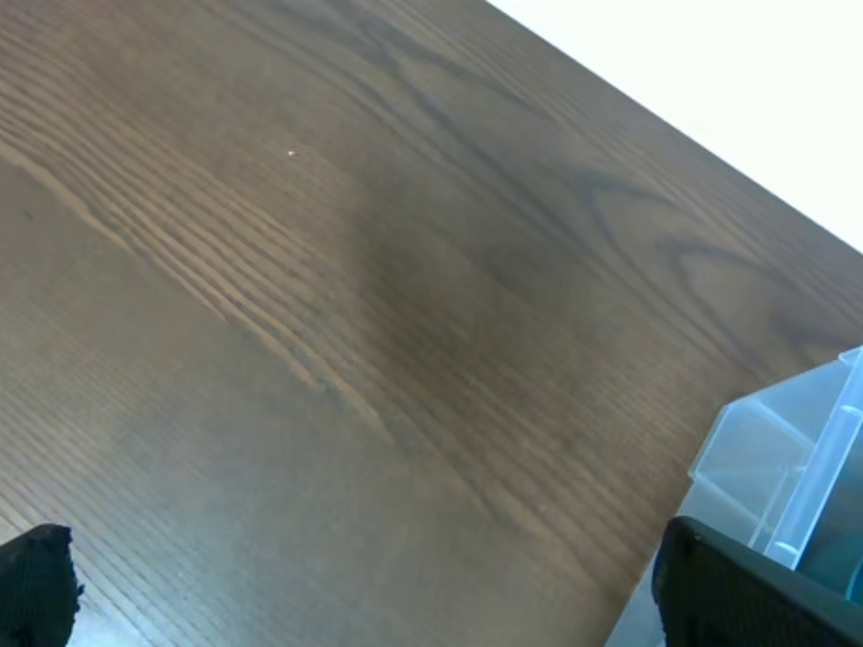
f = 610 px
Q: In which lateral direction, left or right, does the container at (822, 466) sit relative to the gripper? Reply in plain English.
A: right
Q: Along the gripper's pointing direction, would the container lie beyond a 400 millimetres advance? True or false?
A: False
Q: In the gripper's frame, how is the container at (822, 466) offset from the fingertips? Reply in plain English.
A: Move 226 millimetres to the right, 109 millimetres down and 162 millimetres forward.
